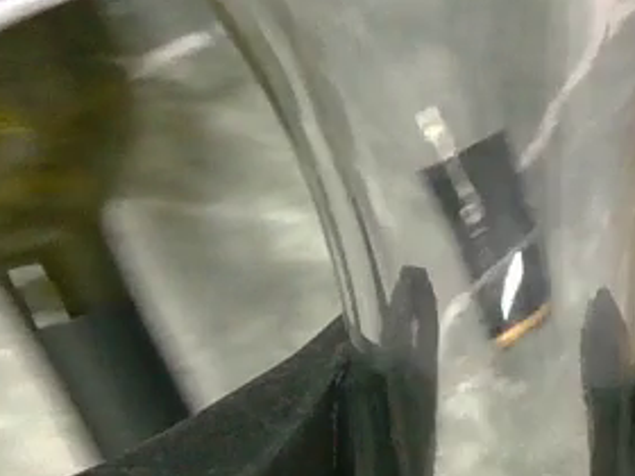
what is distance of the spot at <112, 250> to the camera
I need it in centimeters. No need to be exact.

26 centimeters

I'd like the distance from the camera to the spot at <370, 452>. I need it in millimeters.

111 millimeters

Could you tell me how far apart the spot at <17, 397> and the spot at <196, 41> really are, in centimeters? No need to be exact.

12 centimeters

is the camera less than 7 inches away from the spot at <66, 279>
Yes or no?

No

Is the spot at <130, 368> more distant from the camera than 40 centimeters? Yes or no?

No

